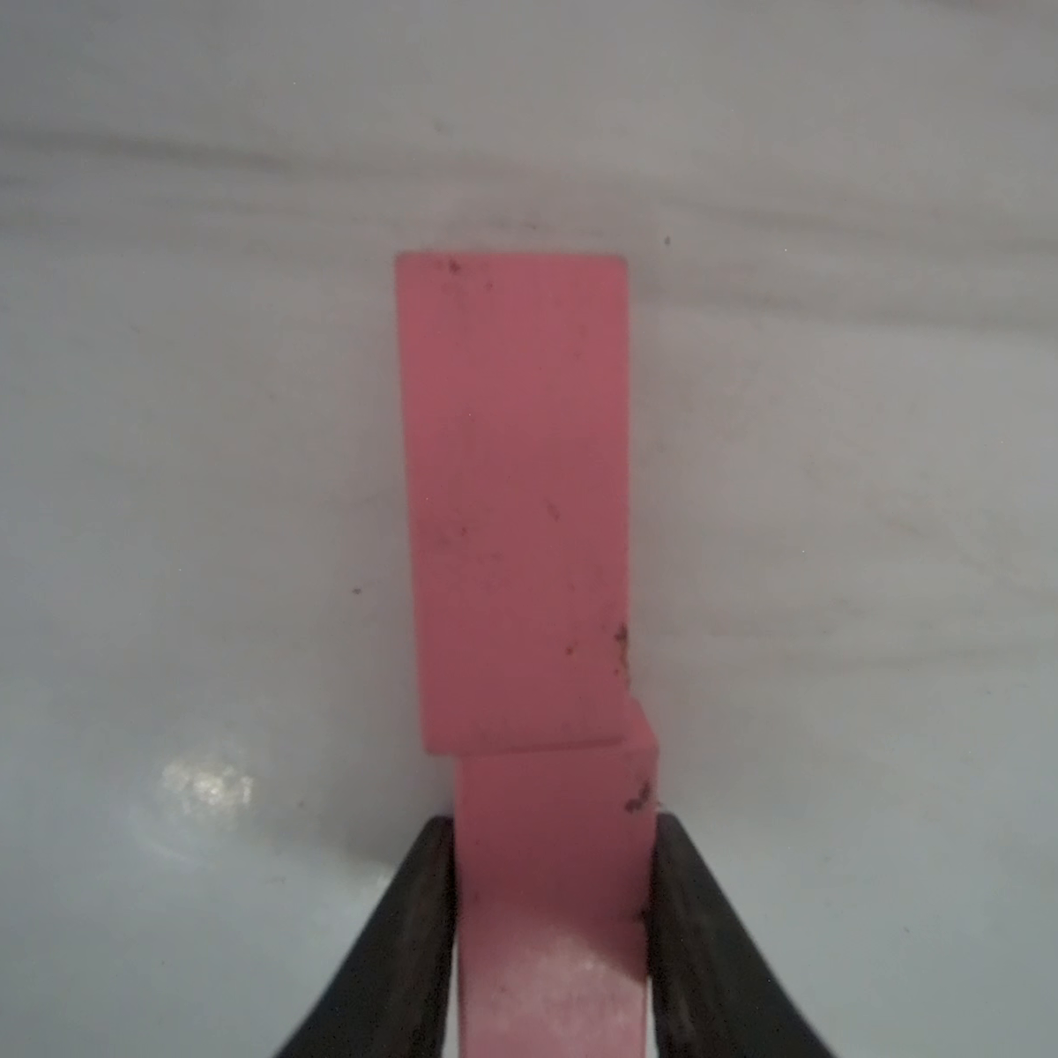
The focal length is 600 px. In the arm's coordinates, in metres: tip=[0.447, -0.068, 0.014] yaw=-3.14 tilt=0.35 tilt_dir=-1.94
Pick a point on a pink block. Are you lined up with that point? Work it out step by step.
Pink block: pixel (552, 824)
Spot straight below the gripper: (554, 851)
Error right in the picture ~ -0.002 m
Error up in the picture ~ 0.014 m
Picture right, in the arm's axes = (cos(yaw), sin(yaw)) = (cos(-3.14), sin(-3.14)) = (-1.000, -0.002)
Picture up, in the arm's axes = (-sin(yaw), cos(yaw)) = (0.002, -1.000)
Move = error right * picture right + error up * picture up = -0.002 * (-1.000, -0.002) + 0.014 * (0.002, -1.000) = (0.002, -0.014) m
Target = tip + move = (0.447, -0.068) + (0.002, -0.014) = (0.449, -0.082) m
Distance to move = sqrt(0.002**2 + (-0.014)**2) = 0.014 m
Lined up (within 0.02 m)? 0.014 < 0.02, so yes
